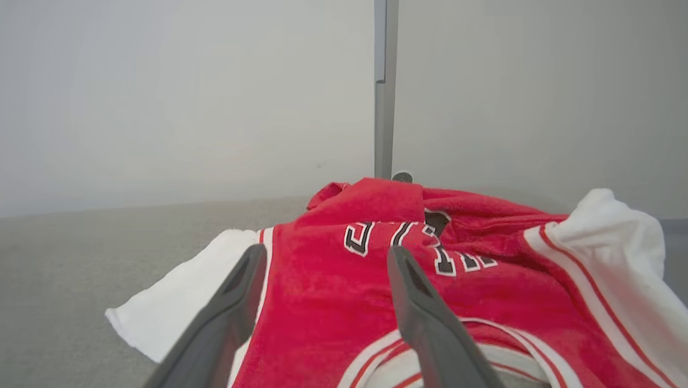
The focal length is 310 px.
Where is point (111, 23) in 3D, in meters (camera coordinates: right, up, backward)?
(-0.371, 0.273, -0.483)

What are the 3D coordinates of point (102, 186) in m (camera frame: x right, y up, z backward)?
(-0.498, 0.017, -0.601)

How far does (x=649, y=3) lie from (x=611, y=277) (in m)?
0.613

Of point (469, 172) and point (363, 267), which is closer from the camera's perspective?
point (363, 267)

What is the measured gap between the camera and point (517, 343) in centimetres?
20.0

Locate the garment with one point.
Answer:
[385, 287]

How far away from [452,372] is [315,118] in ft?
1.768

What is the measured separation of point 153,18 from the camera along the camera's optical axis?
0.486 meters

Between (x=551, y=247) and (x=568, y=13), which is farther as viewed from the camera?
(x=568, y=13)

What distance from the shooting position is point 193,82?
0.529 m

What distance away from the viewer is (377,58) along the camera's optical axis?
54.3 cm

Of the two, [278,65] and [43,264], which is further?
[278,65]

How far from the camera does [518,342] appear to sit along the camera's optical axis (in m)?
0.200

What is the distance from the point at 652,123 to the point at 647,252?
2.113 ft

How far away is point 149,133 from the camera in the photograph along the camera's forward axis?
0.561 metres

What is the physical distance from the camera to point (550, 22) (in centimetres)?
55.2

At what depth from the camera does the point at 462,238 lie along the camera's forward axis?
26.0cm

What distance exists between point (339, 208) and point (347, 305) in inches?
3.60
